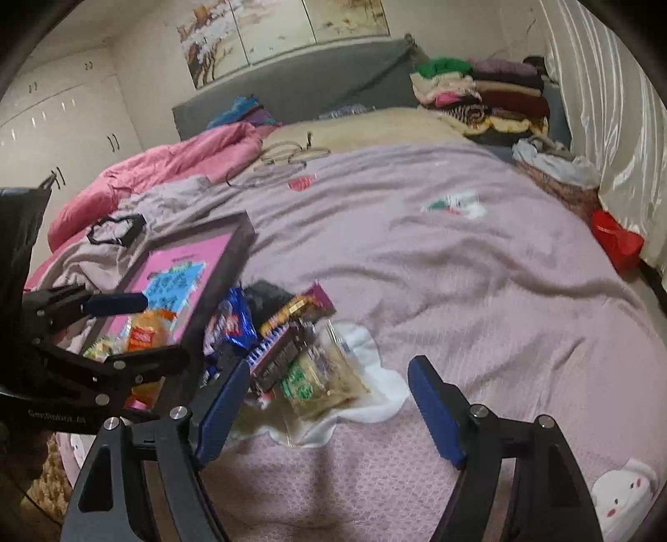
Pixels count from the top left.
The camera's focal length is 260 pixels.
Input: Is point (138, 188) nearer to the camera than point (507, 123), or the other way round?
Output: point (138, 188)
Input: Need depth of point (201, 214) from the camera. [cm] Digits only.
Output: 47.5
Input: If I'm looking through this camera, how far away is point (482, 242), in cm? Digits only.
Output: 20.9
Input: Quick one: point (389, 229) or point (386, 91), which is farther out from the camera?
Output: point (386, 91)
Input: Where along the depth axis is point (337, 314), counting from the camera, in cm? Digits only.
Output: 20.4
